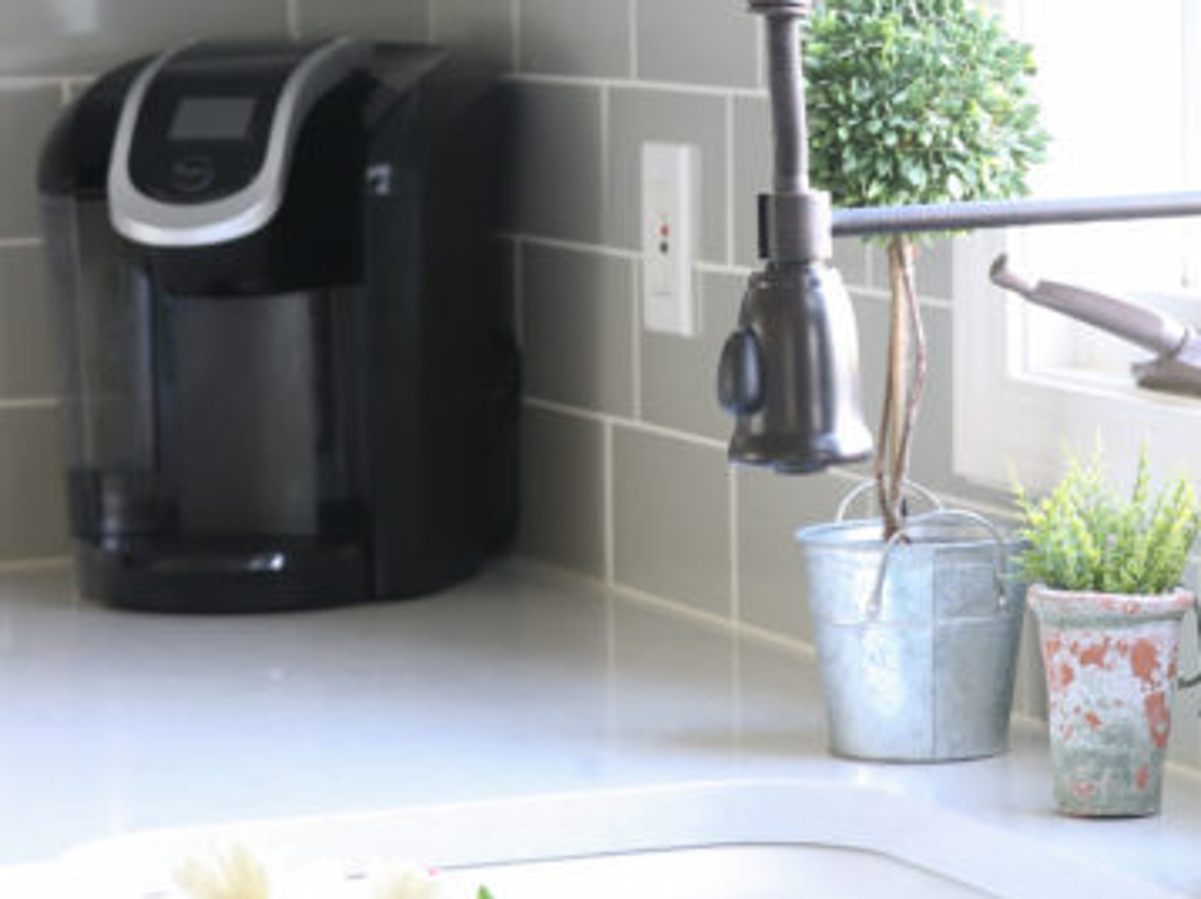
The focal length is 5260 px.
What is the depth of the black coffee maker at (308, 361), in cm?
287.0
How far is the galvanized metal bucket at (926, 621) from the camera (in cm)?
244.0
